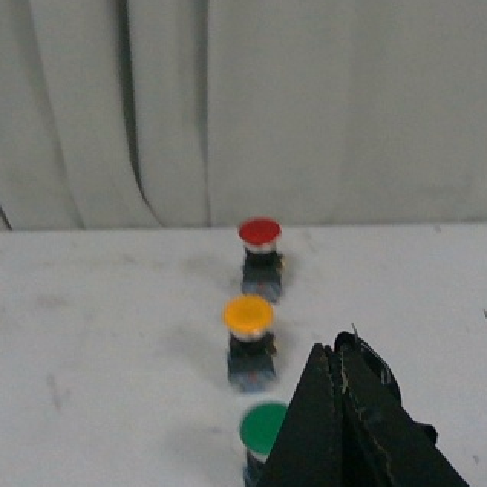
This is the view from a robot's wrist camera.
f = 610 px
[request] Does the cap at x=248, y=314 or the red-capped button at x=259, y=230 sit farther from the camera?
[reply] The red-capped button
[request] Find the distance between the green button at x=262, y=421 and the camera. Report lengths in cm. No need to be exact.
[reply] 37 cm
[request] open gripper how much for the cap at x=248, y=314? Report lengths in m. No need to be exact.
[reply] 0.04 m
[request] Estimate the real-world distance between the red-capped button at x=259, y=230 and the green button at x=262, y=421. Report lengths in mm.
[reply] 216 mm
